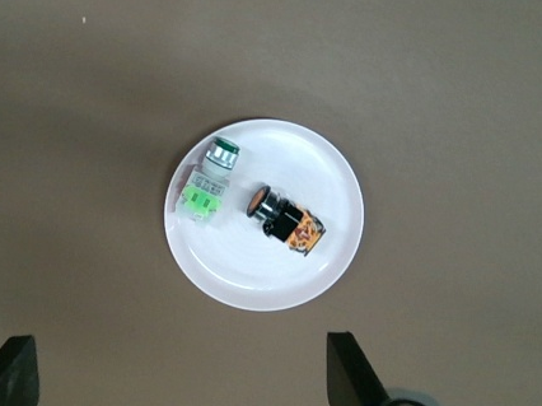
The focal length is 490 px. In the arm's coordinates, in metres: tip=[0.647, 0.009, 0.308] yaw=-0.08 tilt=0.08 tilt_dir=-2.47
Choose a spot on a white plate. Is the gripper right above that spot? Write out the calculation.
White plate: at (241, 266)
Spot straight below the gripper: (216, 177)
Error right in the picture ~ 0.022 m
Error up in the picture ~ -0.095 m
Picture right, in the arm's axes = (cos(yaw), sin(yaw)) = (cos(-0.08), sin(-0.08)) = (0.997, -0.080)
Picture up, in the arm's axes = (-sin(yaw), cos(yaw)) = (0.080, 0.997)
Move = error right * picture right + error up * picture up = 0.022 * (0.997, -0.080) + (-0.095) * (0.080, 0.997) = (0.014, -0.096) m
Goal = tip + move = (0.647, 0.009) + (0.014, -0.096) = (0.661, -0.087) m
Length of the move = sqrt(0.014**2 + (-0.096)**2) = 0.097 m
Lined up (within 0.02 m)? 0.097 >= 0.02, so no
